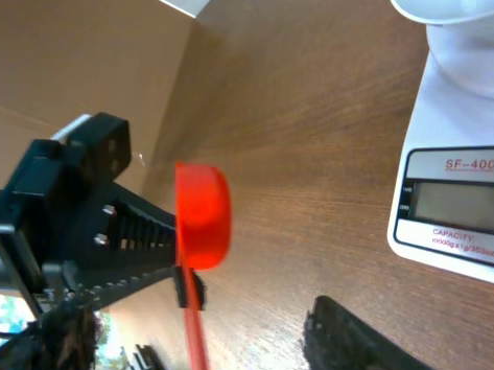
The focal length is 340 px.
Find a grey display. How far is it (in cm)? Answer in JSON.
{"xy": [488, 208], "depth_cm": 15.8}
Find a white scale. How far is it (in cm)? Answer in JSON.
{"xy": [465, 228], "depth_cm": 16.5}
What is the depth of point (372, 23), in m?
0.29
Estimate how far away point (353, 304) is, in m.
0.23
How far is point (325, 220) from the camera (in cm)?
27.4
